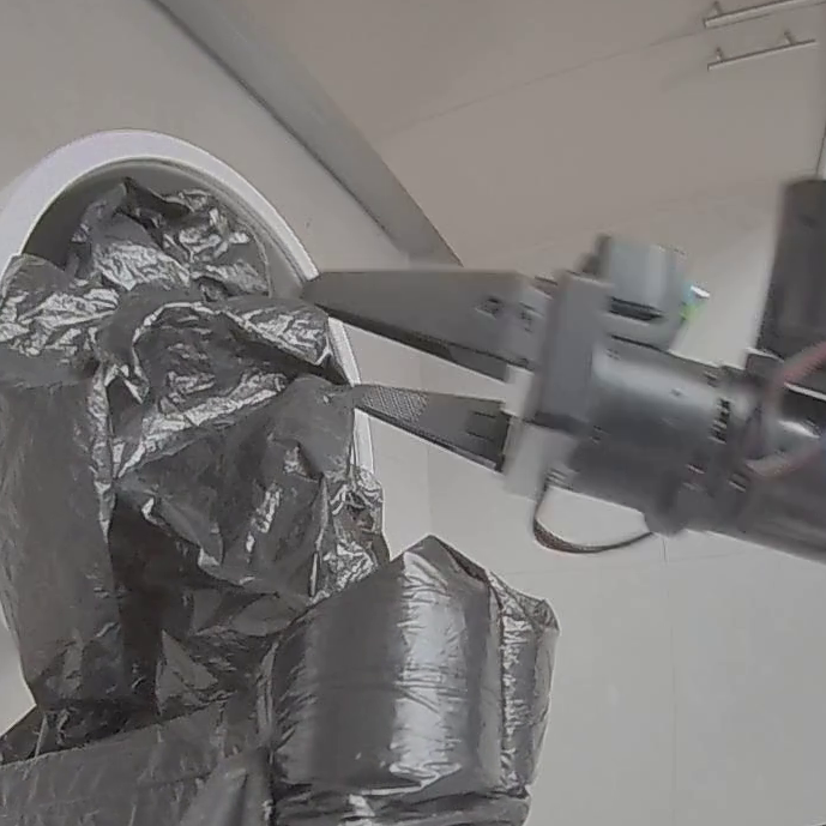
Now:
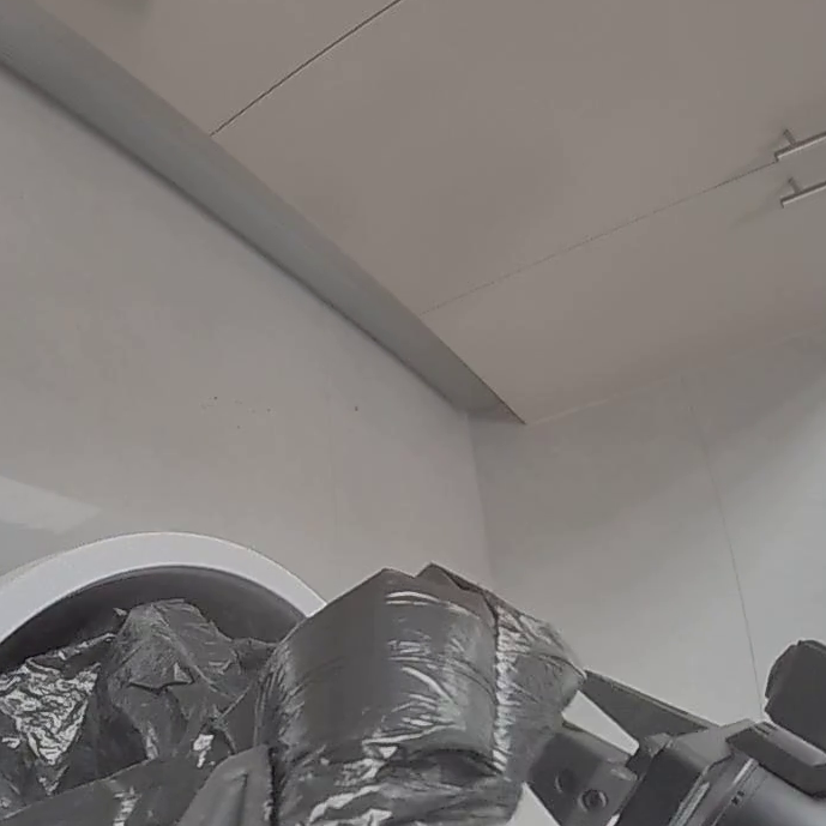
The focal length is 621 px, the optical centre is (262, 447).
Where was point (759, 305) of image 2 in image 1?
[683, 167]
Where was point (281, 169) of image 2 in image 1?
out of view
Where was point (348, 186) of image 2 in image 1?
[316, 6]
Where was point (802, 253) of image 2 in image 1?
[725, 122]
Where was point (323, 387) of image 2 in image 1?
[278, 197]
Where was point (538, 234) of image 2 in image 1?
[485, 70]
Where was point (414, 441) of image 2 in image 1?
[357, 264]
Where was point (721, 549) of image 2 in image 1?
hidden
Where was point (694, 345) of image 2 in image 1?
[621, 200]
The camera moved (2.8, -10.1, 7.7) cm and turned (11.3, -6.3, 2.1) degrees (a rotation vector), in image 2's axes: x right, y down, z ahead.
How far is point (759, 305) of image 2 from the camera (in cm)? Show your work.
Same point in image 1: (683, 167)
Lens distortion: too large to triangulate
Estimated depth ≈ 72.6 cm
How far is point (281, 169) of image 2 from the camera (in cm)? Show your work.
Same point in image 1: out of view, so can't triangulate
Estimated depth ≈ 57.7 cm
